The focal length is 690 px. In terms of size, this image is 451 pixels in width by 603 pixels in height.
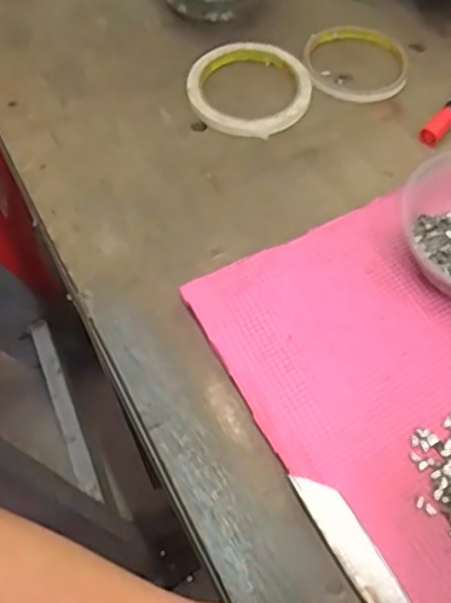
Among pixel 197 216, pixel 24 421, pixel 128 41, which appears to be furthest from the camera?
pixel 24 421

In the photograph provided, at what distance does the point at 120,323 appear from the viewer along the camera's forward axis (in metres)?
0.45

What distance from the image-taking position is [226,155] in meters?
0.52

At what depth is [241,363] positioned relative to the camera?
0.42m

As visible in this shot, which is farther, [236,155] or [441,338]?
[236,155]

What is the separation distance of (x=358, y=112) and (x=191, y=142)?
0.13m

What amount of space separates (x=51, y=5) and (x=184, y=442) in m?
0.43

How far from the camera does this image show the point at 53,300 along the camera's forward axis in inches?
42.08

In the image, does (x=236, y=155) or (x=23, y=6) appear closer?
(x=236, y=155)

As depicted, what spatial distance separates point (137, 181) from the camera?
50.2cm

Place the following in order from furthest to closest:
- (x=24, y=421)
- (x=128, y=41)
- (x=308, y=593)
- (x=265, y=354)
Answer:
(x=24, y=421) → (x=128, y=41) → (x=265, y=354) → (x=308, y=593)

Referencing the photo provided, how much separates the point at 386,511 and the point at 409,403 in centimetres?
6.5

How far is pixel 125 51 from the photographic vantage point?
0.59 m

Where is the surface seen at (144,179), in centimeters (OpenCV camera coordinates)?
(-5.9, -8.8, 50.3)

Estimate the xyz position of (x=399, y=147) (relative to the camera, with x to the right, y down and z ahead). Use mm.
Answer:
(133, -117, 516)

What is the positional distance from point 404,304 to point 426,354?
0.04 m

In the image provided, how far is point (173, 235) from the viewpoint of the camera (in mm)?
479

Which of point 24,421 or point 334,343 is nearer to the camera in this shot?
point 334,343

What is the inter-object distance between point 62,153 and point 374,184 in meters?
0.23

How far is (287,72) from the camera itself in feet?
1.83

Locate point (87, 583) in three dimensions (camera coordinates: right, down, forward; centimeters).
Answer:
(-6.3, 12.9, 31.9)

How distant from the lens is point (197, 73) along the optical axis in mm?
559

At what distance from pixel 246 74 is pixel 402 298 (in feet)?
0.79
